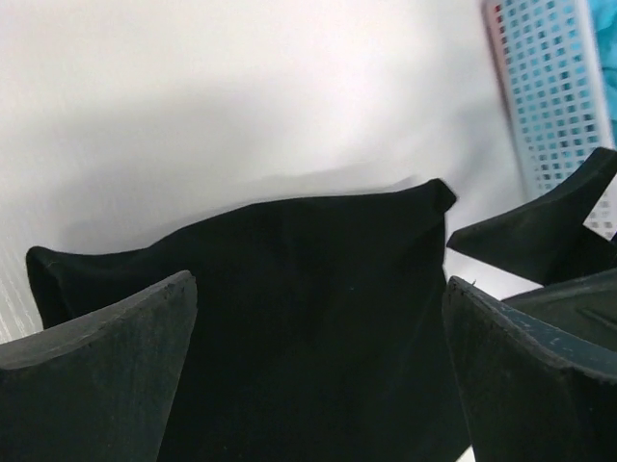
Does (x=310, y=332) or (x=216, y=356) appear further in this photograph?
(x=310, y=332)

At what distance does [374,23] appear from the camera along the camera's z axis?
321 millimetres

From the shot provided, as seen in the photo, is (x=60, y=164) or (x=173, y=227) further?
(x=173, y=227)

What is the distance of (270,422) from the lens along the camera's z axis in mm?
239

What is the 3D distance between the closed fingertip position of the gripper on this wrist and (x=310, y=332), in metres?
0.116

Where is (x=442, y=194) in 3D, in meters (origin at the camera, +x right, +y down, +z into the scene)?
(0.114, -0.031, 0.344)

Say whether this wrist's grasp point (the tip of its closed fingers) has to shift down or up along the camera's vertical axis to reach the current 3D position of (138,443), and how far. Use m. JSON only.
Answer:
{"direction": "down", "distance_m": 0.036}

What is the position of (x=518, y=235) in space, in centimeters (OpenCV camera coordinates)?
(13.8, 0.3, 26.3)

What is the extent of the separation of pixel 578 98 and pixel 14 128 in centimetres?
42.0

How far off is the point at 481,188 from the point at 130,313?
1.207 feet

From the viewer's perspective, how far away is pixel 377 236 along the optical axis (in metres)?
0.288

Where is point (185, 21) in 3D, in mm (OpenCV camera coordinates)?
(-68, -116, 235)

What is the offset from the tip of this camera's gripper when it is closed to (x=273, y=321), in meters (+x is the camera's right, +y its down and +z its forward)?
(-0.024, 0.035, 0.094)

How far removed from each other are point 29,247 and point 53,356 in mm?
137

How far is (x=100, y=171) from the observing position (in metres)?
0.208

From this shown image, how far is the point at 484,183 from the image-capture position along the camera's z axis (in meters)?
0.401

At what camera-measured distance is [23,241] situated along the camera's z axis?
0.190 m

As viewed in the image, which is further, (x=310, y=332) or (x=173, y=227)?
(x=310, y=332)

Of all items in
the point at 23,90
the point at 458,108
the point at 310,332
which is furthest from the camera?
the point at 458,108

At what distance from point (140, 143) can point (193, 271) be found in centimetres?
7.1

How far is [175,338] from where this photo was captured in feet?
0.432

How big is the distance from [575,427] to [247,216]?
0.202 metres

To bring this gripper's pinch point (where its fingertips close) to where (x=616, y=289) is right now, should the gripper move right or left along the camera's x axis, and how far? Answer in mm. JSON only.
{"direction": "right", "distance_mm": 128}

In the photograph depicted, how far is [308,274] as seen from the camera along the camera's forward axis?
25.8 cm

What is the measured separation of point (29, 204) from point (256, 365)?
5.38 inches

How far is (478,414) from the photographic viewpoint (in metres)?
0.108

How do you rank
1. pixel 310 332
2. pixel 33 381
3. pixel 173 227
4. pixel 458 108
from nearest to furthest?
pixel 33 381, pixel 173 227, pixel 310 332, pixel 458 108
